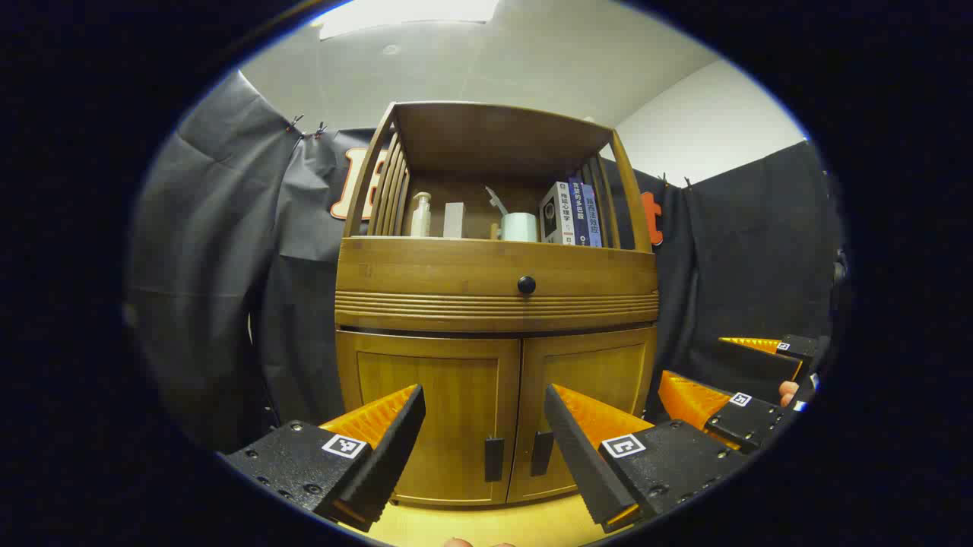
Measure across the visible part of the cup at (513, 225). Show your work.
Physical size ≈ 8.5 cm
Opposite edges: (500, 225), (537, 227)
Apparent size = √((537 - 500)² + (227 - 225)²) = 37 px
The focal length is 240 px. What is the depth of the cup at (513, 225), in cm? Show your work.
Depth = focal length · physical size / apparent size = 240 · 8.5 / 37 = 55.1 cm
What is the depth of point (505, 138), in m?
0.591
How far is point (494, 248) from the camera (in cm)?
34.3
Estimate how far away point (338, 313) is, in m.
0.304
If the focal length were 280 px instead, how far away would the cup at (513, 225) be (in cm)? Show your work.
Depth = focal length · physical size / apparent size = 280 · 8.5 / 37 = 64.3 cm
